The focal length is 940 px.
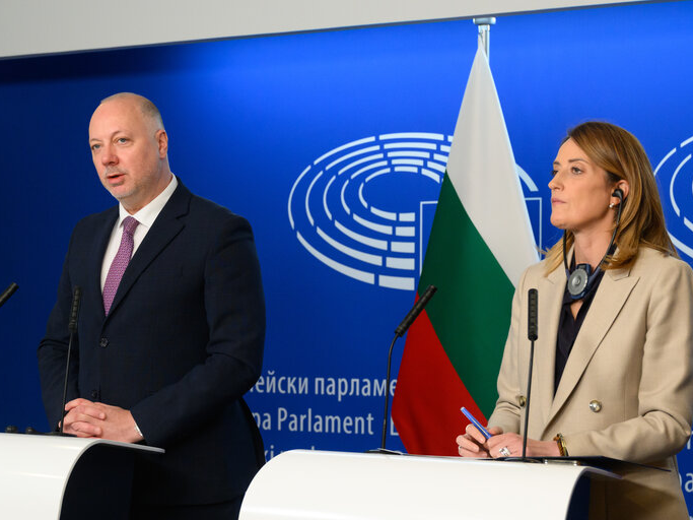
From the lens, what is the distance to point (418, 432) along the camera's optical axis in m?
4.00

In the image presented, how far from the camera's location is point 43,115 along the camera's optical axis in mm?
5293

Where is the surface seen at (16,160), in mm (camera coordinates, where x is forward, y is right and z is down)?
(5354, -1865, -560)

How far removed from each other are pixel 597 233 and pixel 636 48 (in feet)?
6.53

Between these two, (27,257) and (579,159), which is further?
(27,257)

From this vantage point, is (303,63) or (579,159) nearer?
(579,159)

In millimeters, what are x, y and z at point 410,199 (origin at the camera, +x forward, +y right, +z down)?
(4504, 306, -289)

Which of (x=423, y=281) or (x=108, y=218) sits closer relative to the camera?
(x=108, y=218)

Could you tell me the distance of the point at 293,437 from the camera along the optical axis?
4665mm

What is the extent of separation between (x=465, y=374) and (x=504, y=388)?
4.47 ft

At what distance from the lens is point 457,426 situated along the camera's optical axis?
12.9 ft

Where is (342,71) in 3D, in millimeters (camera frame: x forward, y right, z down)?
(4696, -20, -939)

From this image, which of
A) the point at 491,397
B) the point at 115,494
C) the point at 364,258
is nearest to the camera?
the point at 115,494

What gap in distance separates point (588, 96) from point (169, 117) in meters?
2.19

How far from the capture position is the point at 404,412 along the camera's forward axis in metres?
4.02

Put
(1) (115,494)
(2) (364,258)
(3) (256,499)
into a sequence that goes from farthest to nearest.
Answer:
(2) (364,258) → (1) (115,494) → (3) (256,499)

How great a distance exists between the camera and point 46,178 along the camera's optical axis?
5.27 metres

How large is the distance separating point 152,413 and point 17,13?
314 centimetres

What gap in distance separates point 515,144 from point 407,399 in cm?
128

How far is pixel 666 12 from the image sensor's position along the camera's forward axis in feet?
13.4

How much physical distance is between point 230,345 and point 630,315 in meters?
1.03

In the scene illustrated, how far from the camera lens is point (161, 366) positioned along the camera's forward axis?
258cm

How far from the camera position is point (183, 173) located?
5026mm
